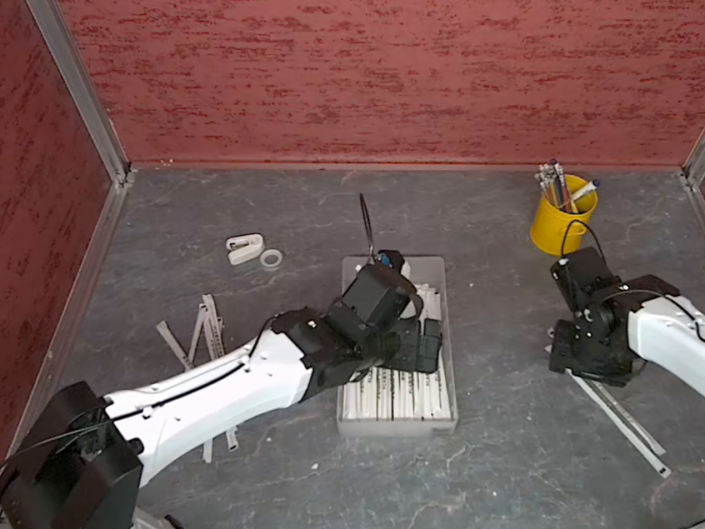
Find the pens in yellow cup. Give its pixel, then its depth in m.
(549, 177), 0.977 m
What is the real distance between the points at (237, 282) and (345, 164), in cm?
35.5
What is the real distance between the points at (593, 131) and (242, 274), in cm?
73.3
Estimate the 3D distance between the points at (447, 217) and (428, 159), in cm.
17.1
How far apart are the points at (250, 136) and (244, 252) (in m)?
0.264
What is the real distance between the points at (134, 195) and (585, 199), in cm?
86.1
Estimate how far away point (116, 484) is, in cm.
41.2
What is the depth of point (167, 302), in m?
1.034
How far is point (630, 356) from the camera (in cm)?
80.1
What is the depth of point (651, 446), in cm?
87.8
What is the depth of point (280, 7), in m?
0.993
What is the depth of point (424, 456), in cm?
86.8
